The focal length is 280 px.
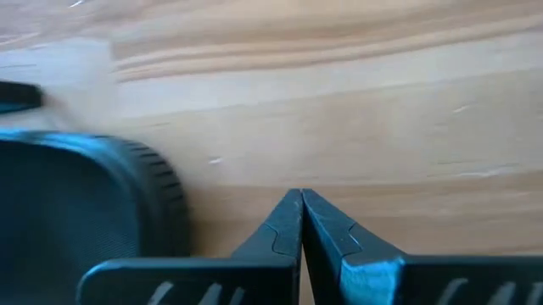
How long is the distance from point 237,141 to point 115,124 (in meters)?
0.067

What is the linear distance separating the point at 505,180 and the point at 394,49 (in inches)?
2.57

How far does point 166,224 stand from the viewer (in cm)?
11.9

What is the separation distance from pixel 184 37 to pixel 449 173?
0.419ft

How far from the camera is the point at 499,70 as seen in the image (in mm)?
100

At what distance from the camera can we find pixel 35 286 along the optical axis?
15.2 cm

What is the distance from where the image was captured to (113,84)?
0.450 ft

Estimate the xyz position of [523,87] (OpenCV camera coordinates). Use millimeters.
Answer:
(90, -24, 99)

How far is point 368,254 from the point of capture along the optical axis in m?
0.059

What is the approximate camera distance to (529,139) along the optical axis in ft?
0.329

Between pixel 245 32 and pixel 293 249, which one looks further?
pixel 245 32

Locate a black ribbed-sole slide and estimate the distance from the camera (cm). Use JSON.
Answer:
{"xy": [76, 195], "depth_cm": 13.8}

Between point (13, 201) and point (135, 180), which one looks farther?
point (13, 201)

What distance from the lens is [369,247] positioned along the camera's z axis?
2.43 inches

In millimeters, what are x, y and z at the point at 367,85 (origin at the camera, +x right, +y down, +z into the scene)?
(37, -27, 111)

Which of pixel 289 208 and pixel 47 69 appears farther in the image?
pixel 47 69

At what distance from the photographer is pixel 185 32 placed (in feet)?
0.413

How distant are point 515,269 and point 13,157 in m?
0.199
